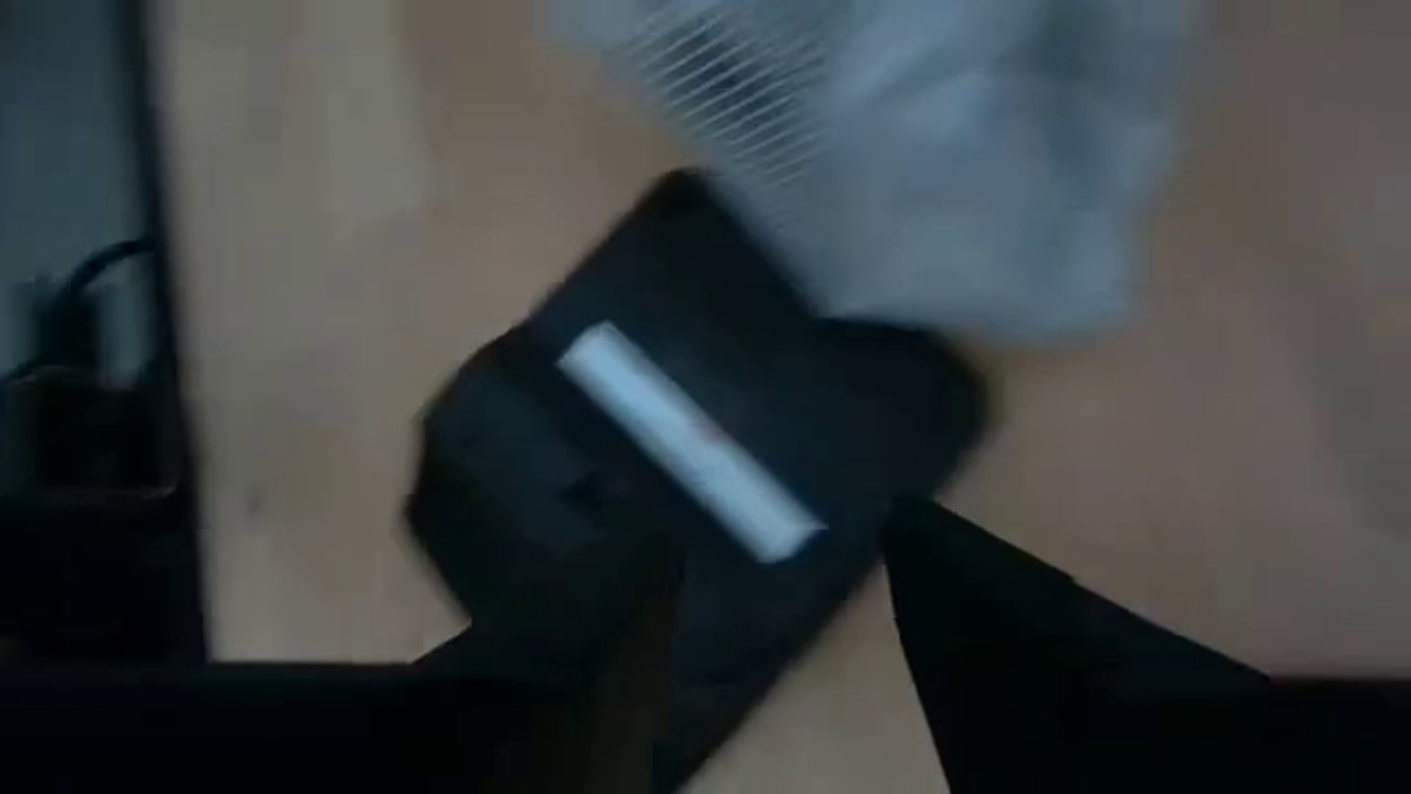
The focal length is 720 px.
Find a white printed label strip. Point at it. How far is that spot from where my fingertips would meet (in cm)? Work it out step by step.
Where the fingertips would meet: pixel (783, 522), depth ≈ 10.9 cm
White printed label strip: pixel (746, 495), depth ≈ 16.9 cm
Ahead = object depth − fingertip depth = 16.9 − 10.9 = 6.0 cm
Right of the fingertips ≈ -0.3 cm
Down from the fingertips ≈ 0.4 cm
Distance = √(ahead² + right² + down²) = √(6.0² + (-0.3)² + 0.4²) = 6.0 cm
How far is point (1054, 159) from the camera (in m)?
0.15
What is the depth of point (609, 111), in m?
0.23
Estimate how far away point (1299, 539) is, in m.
0.15
